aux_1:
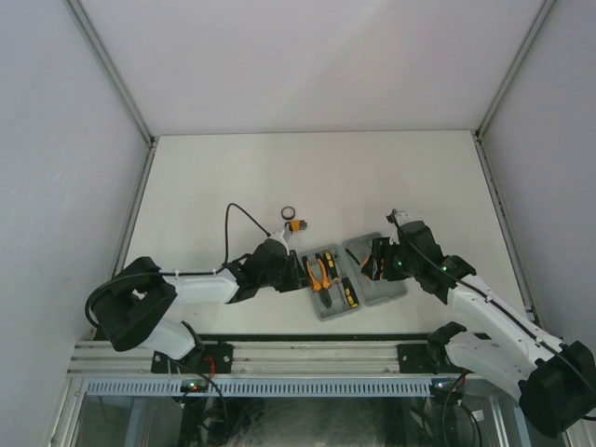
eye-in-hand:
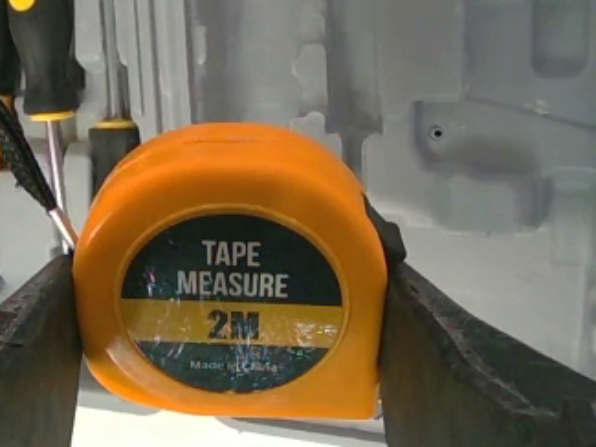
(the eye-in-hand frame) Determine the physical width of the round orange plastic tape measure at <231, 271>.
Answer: 57 mm
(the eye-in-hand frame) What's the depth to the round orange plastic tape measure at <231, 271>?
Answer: 130 mm
